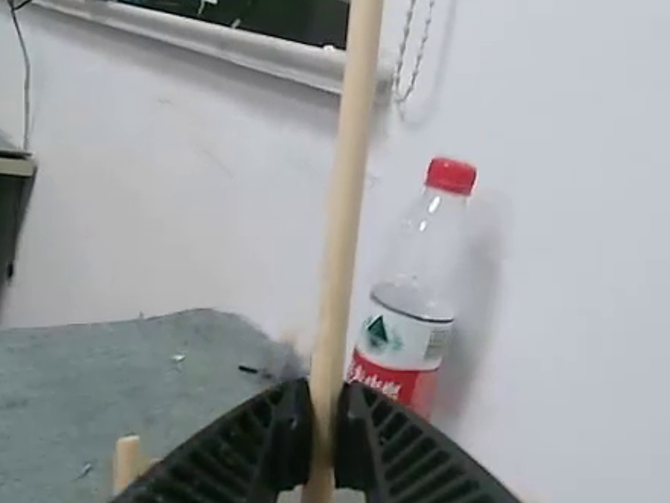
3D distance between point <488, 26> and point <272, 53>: 24.8 cm
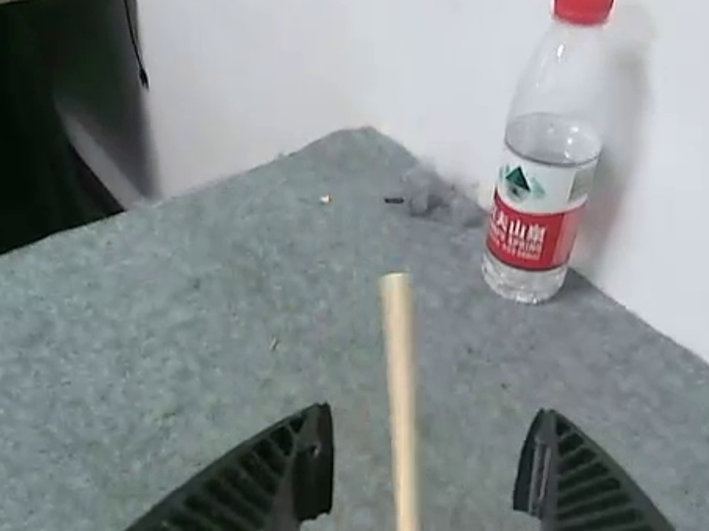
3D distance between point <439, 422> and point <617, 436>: 12.0 cm
